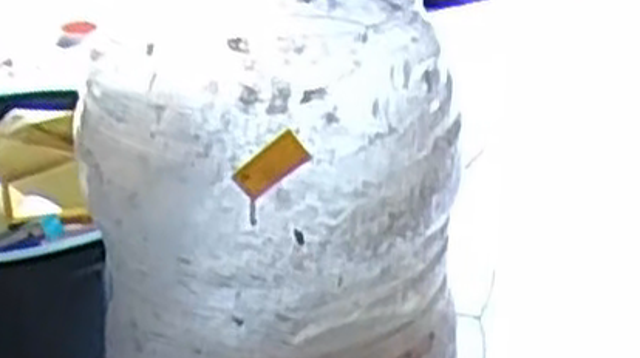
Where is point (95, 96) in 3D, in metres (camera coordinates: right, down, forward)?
(-0.128, -0.047, 0.644)

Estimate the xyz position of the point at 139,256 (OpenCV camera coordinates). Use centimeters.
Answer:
(-10.7, 4.7, 66.9)

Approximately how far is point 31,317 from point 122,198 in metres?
0.279

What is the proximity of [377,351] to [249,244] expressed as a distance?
0.128 meters

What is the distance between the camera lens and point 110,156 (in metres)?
0.644

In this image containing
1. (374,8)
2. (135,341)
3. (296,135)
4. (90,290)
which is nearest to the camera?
(296,135)

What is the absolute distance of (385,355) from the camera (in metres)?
0.704

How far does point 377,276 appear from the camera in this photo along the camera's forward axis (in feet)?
2.186

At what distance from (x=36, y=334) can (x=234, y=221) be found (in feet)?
1.136

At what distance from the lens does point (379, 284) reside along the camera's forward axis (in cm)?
67.3

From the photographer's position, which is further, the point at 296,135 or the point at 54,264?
the point at 54,264

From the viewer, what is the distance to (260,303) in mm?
649

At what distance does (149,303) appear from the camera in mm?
685

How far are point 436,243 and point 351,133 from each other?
12.7 cm

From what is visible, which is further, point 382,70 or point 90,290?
point 90,290

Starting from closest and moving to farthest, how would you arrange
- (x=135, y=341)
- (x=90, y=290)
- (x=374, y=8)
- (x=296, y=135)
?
(x=296, y=135) → (x=135, y=341) → (x=374, y=8) → (x=90, y=290)

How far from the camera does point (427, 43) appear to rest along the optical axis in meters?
0.666

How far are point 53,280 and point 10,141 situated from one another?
282mm

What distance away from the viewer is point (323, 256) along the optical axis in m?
0.634

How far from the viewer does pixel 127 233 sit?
66.8 centimetres

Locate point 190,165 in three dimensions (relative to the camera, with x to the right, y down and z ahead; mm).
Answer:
(-70, -7, 613)

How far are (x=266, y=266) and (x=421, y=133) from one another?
12.0 cm
